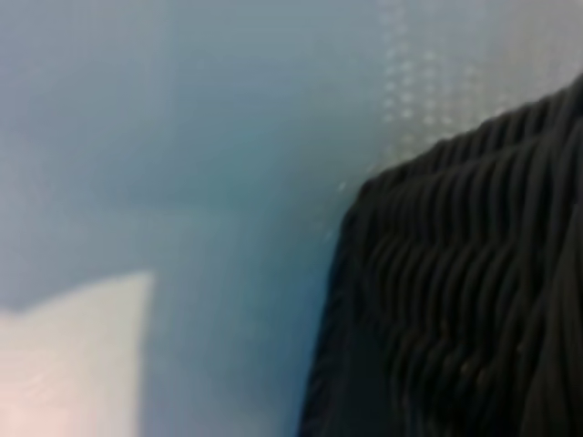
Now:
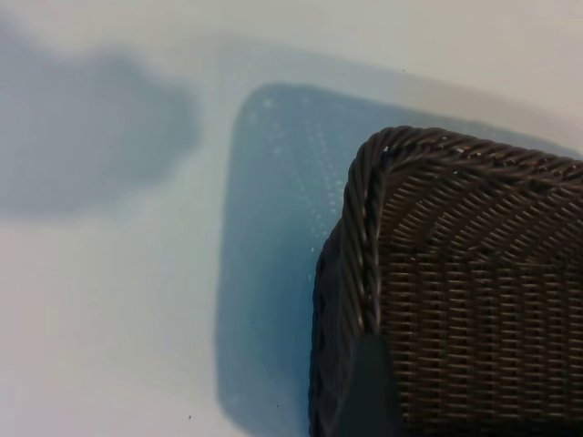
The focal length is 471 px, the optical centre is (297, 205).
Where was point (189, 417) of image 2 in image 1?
out of view
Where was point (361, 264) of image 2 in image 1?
moved
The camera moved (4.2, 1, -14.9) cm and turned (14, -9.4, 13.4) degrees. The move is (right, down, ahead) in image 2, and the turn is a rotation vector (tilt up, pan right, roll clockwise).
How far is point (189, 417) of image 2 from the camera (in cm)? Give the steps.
Match in image 1: out of view, so can't triangulate
Depth by eye ≈ 17.1 cm
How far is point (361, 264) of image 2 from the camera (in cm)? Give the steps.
Match in image 1: it moved, so can't triangulate
Depth by eye ≈ 14.2 cm
